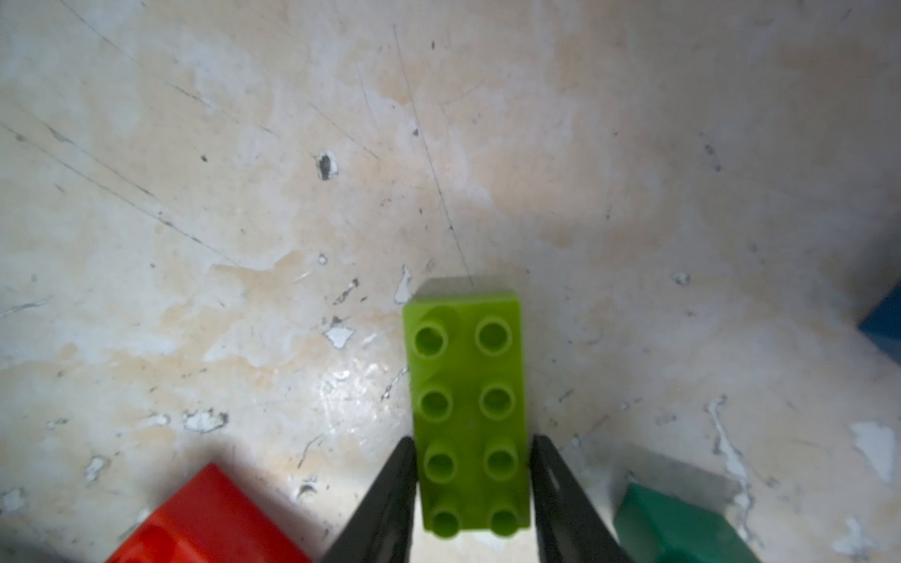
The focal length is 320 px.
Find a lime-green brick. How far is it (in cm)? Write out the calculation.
Location: (461, 331)
Endpoints: (414, 419), (525, 412)
Apparent size = sqrt((525 - 414)**2 + (419 - 412)**2) = 111 px
Actual size ~ 2.9 cm
Distance = focal length * actual size / apparent size = 320 * 2.9 / 111 = 8.4 cm
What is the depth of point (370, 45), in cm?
8.4
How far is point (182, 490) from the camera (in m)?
0.092
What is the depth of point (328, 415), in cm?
9.8
